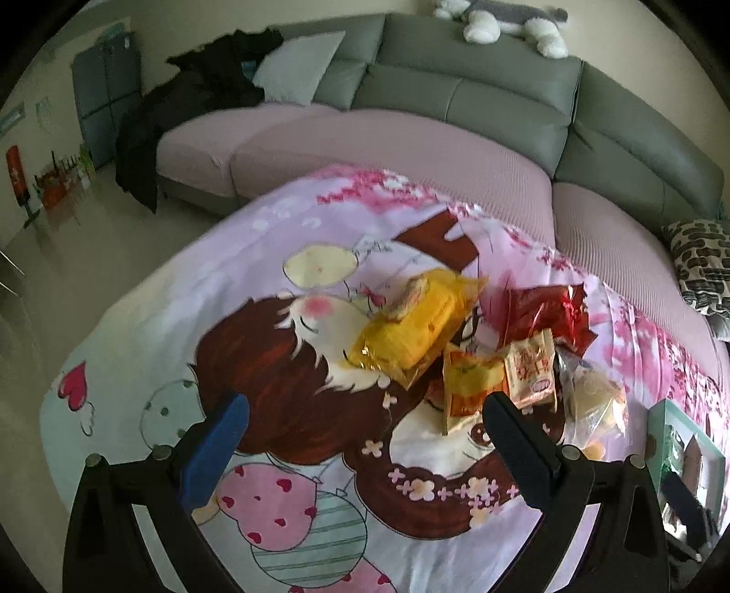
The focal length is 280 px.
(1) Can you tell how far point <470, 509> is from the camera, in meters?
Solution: 0.144
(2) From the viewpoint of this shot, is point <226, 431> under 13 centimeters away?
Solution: Yes.
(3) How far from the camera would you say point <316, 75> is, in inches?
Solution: 31.4
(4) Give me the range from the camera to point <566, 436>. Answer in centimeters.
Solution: 17.5
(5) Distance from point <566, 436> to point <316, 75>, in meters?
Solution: 1.271
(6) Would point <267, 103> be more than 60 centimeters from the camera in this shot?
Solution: Yes.
